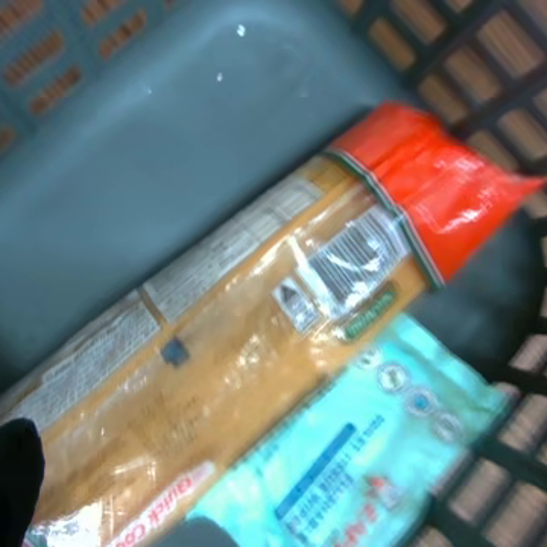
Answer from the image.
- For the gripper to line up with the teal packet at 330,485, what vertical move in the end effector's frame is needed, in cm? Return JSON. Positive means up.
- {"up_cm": -10.3}
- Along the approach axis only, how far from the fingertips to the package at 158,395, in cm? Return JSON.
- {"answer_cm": 8.0}
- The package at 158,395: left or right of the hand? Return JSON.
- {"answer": "left"}
